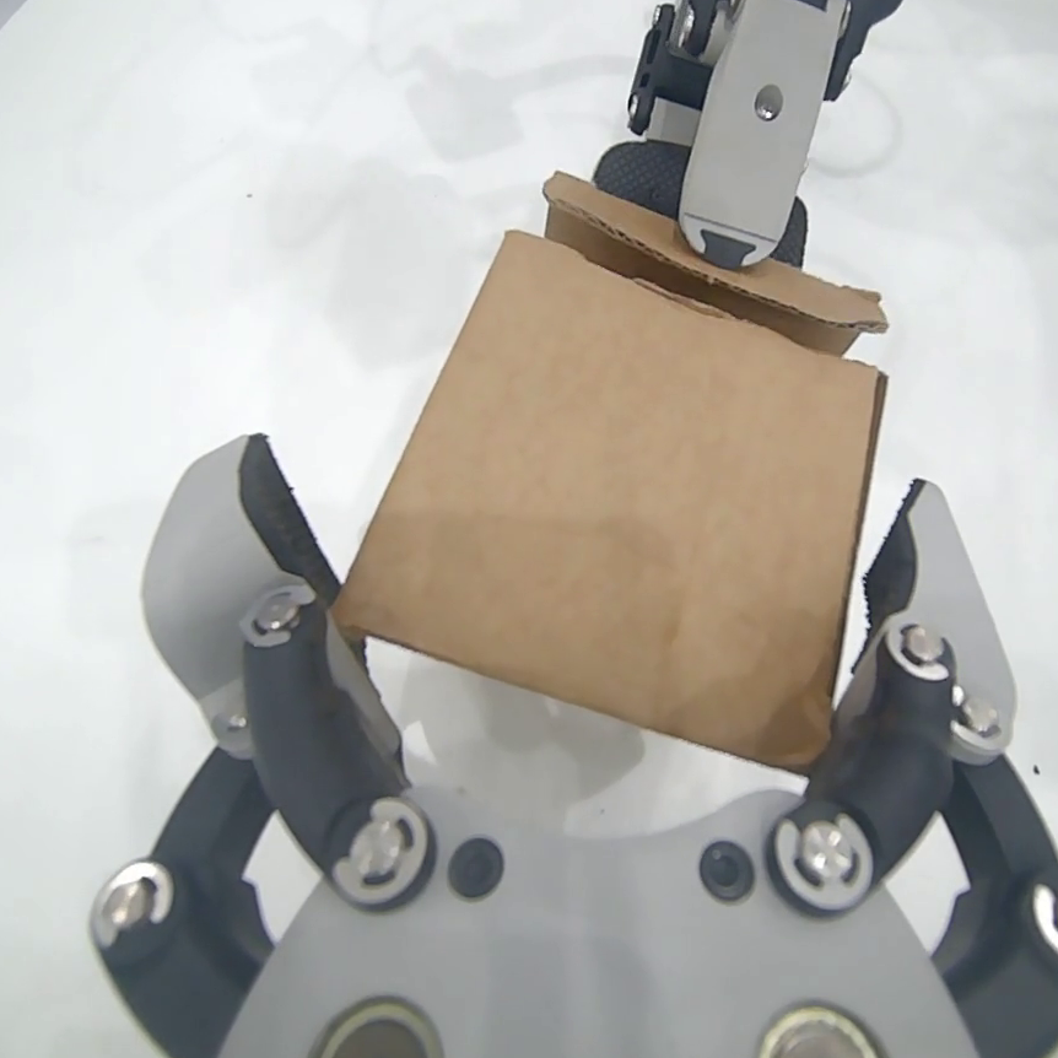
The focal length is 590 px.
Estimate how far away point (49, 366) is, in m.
0.17
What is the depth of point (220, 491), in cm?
8.8
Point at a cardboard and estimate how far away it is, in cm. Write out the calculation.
Location: (622, 506)
Opposite edges: (431, 394), (856, 533)
Span in the image = sqrt((856 - 431)**2 + (533 - 394)**2) = 447 px
Actual span ~ 7.9 cm
Depth = focal length * actual span / span in the image = 590 * 7.9 / 447 = 10.4 cm
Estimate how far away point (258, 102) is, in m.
0.21
